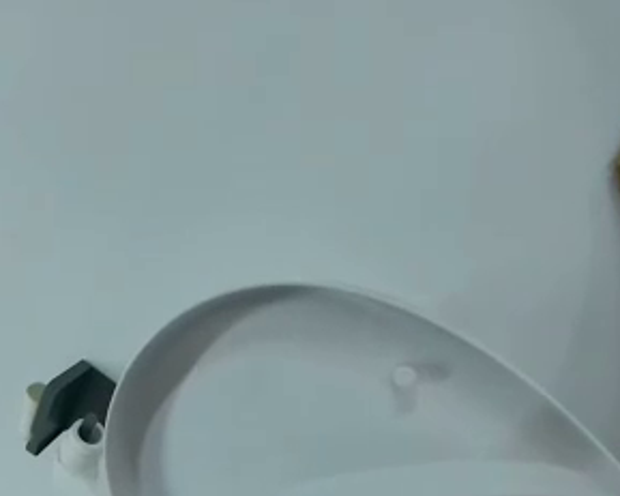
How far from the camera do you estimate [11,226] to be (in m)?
0.413

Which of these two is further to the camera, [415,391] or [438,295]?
[438,295]

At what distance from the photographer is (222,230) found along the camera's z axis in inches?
16.32

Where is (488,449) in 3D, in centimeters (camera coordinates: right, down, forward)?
(14.2, 14.1, 20.1)

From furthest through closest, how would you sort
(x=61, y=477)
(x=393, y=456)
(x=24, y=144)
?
1. (x=24, y=144)
2. (x=61, y=477)
3. (x=393, y=456)

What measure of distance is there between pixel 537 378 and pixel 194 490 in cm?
49.7

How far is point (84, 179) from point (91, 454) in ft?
1.305

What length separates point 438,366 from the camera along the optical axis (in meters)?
0.205

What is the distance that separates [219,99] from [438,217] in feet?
1.002

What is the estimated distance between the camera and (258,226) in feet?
1.358

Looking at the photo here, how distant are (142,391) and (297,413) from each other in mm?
127

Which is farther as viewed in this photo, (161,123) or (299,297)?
(161,123)

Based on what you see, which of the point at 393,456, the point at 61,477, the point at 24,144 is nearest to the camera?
the point at 393,456

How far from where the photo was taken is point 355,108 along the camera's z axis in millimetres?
409

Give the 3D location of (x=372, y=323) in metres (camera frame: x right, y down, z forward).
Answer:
(0.042, 0.048, 0.210)

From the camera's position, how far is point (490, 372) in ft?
0.607

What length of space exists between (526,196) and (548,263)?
0.095 meters

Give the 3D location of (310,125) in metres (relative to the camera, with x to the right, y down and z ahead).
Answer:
(0.002, -0.149, 0.410)

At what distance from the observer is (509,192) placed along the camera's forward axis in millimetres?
413

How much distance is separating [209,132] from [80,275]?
0.276 meters

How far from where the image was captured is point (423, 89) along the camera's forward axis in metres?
0.408

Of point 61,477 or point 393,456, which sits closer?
point 393,456

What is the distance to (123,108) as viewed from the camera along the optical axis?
409 millimetres
